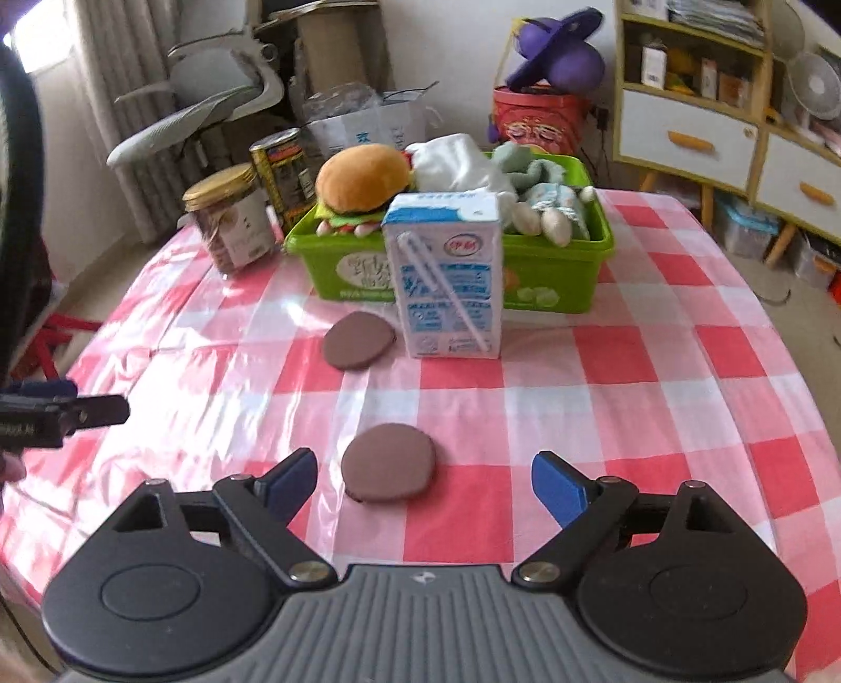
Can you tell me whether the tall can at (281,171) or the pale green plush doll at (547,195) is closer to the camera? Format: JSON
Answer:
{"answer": "pale green plush doll"}
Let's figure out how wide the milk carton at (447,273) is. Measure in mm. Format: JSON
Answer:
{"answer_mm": 64}
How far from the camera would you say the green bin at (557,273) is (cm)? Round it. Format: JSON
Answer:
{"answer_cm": 26}
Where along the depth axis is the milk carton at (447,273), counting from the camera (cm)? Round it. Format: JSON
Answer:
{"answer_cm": 22}
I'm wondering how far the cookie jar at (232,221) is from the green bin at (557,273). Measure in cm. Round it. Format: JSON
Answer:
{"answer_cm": 32}
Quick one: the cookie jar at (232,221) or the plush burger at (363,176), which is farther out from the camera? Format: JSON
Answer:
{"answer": "cookie jar"}
